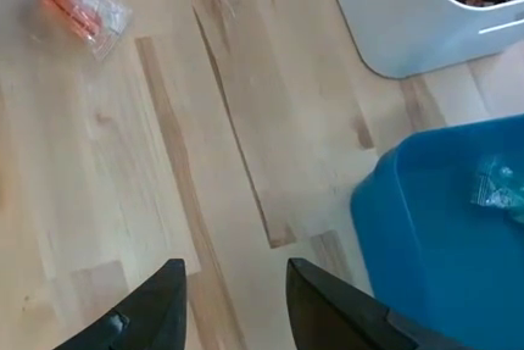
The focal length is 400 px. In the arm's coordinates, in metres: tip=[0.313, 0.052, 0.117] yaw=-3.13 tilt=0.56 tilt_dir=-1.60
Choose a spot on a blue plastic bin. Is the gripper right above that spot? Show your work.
Blue plastic bin: at (503, 259)
Where the gripper would land: (222, 286)
Error right in the image ≈ 0.179 m
Error up in the image ≈ 0.017 m
Image right, in the arm's axes = (cos(yaw), sin(yaw)) = (cos(-3.13), sin(-3.13)) = (-1.000, -0.012)
Image up, in the arm's axes = (-sin(yaw), cos(yaw)) = (0.012, -1.000)
Move = error right × image right + error up × image up = 0.179 × (-1.000, -0.012) + 0.017 × (0.012, -1.000) = (-0.179, -0.019) m
New position = tip + move = (0.313, 0.052) + (-0.179, -0.019) = (0.134, 0.033) m
Length of the move = √((-0.179)² + (-0.019)²) = 0.180 m
Lined up (within 0.02 m)? 0.180 ≥ 0.02, so no
